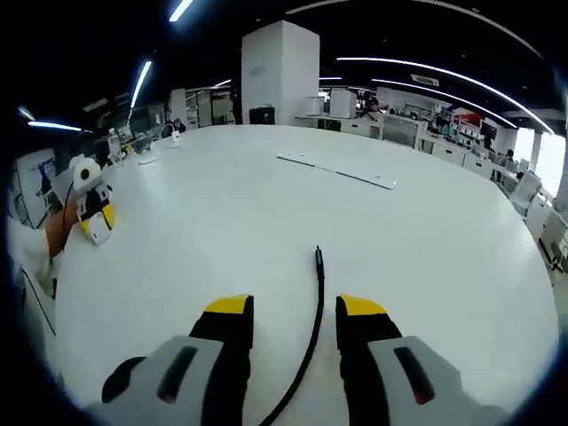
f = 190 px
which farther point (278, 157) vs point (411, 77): Point (411, 77).
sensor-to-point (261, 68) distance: 2.37 meters.
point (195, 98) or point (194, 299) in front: Point (194, 299).
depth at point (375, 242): 0.20 meters.
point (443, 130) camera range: 3.34 meters.
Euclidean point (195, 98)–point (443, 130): 7.36 meters.
